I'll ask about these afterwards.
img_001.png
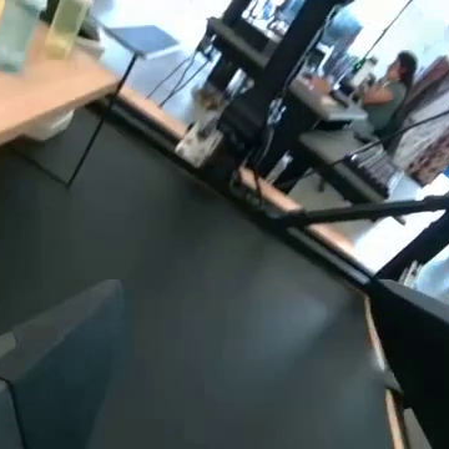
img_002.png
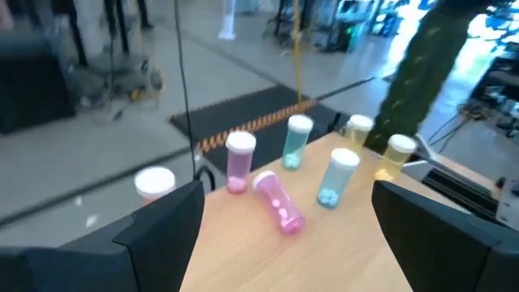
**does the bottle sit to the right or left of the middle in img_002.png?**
Right

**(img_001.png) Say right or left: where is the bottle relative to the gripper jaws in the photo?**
Left

